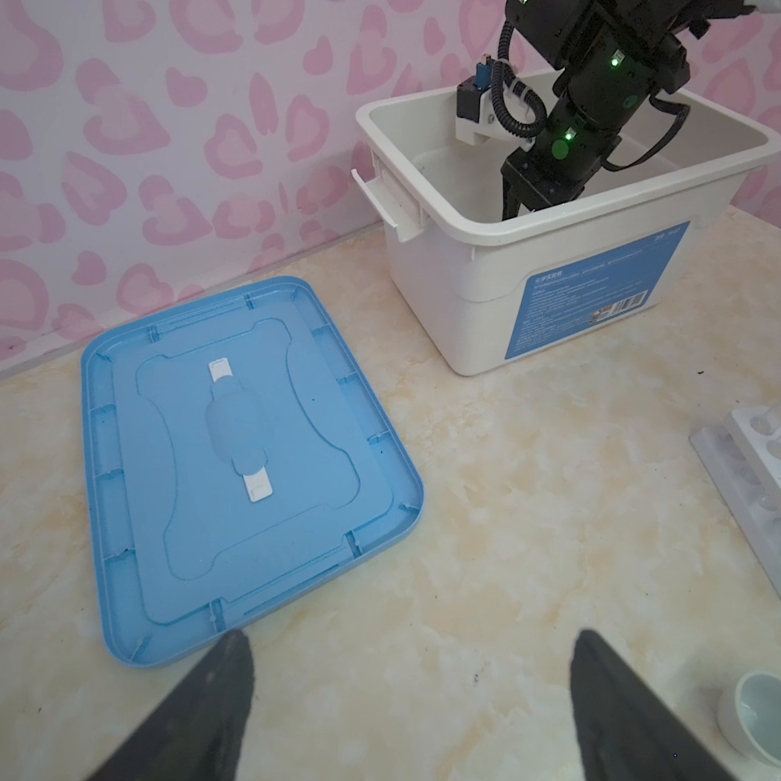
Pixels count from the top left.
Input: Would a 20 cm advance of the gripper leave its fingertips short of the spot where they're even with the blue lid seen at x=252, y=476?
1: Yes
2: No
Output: 1
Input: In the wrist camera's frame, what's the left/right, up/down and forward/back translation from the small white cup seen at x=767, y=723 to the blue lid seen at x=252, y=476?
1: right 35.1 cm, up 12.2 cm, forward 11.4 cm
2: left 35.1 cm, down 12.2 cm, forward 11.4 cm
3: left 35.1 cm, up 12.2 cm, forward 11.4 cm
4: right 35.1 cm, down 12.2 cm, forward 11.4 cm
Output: 3
